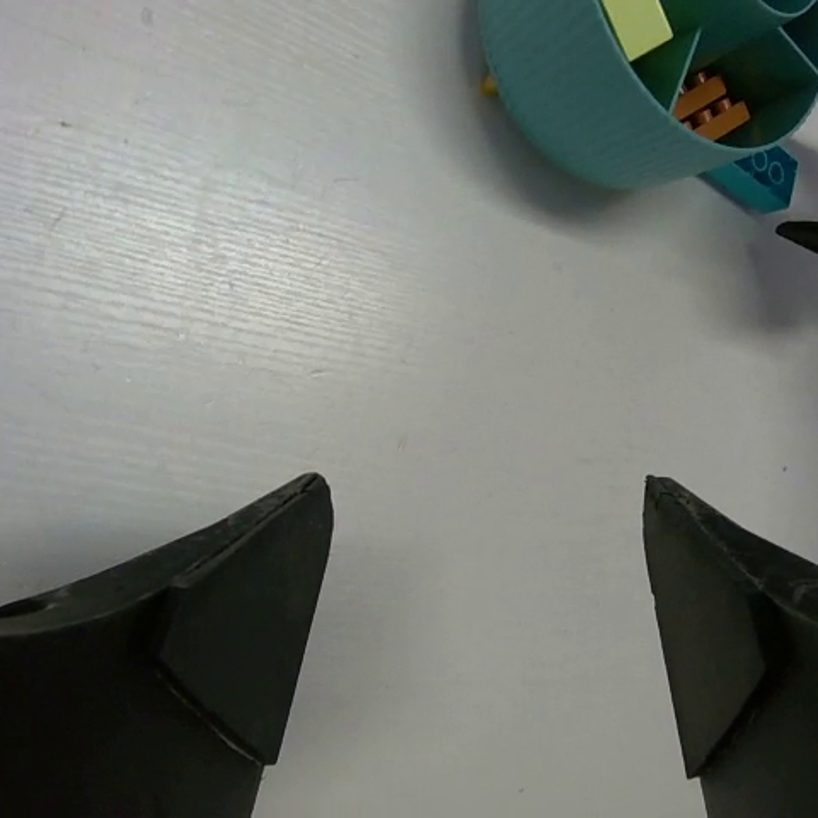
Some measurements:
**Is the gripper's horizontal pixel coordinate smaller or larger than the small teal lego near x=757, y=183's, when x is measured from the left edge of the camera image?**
Smaller.

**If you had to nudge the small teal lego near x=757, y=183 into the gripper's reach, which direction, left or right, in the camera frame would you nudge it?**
Left.

